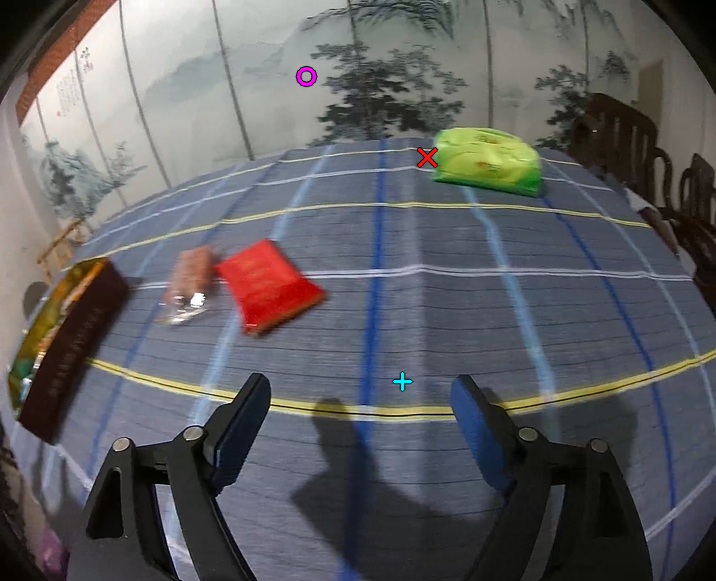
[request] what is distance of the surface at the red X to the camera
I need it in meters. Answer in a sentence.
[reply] I'd say 0.38 metres.
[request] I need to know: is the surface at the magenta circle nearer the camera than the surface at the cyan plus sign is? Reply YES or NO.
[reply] NO
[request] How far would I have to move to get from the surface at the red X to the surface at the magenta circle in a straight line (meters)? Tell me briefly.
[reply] ~0.73 metres
